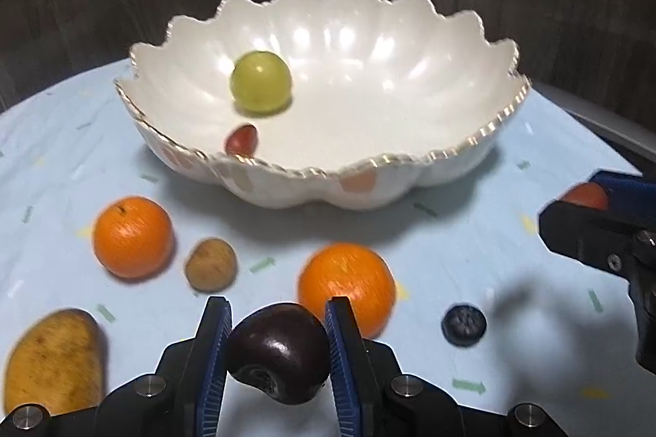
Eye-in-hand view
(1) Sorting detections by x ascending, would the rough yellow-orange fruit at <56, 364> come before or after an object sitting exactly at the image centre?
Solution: Before.
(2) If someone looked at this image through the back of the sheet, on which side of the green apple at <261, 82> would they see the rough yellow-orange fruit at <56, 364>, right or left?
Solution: Right.
